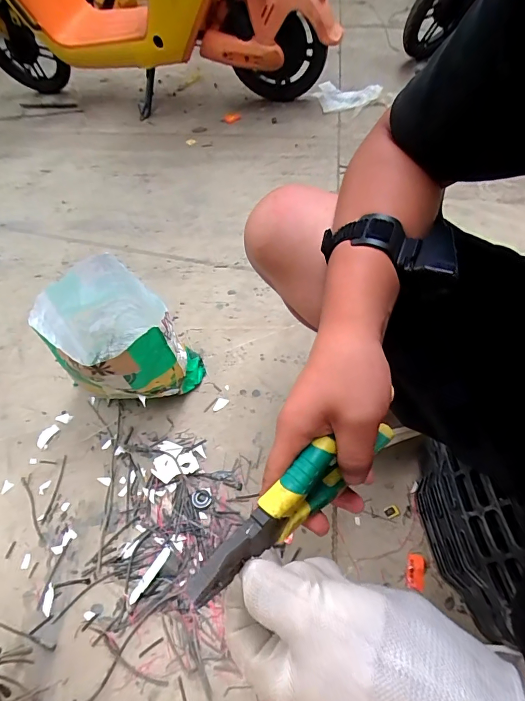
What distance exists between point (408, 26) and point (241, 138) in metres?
0.80

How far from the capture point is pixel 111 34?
139.3 centimetres

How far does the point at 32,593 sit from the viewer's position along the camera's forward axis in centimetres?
65.0

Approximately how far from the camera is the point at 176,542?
670mm

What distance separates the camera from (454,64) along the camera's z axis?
28.7cm

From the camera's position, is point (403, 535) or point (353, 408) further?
point (403, 535)

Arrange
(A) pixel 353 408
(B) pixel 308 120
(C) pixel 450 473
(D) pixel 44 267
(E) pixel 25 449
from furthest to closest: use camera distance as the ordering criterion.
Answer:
(B) pixel 308 120
(D) pixel 44 267
(E) pixel 25 449
(C) pixel 450 473
(A) pixel 353 408

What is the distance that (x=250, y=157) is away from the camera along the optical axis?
136.6cm

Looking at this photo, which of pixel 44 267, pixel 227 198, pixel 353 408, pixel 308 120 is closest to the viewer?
pixel 353 408

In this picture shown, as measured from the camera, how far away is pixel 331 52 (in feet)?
5.67

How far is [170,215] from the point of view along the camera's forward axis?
1.20 m

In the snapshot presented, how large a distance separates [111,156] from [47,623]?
4.665 feet

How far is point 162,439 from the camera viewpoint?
78.3cm

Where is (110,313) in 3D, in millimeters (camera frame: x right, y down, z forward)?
(-321, -77, 829)

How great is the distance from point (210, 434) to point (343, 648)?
612 millimetres

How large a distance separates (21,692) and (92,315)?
61.1 cm

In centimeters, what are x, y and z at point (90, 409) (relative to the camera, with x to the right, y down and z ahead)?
(-36.5, 12.5, 83.2)

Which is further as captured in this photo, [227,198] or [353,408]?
[227,198]

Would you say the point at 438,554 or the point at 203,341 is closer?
the point at 438,554

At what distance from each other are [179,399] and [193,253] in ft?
1.50

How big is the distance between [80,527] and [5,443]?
26.1 cm

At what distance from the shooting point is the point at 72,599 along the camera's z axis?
638mm

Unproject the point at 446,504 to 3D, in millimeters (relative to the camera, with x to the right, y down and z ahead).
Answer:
(273, 229, 583)
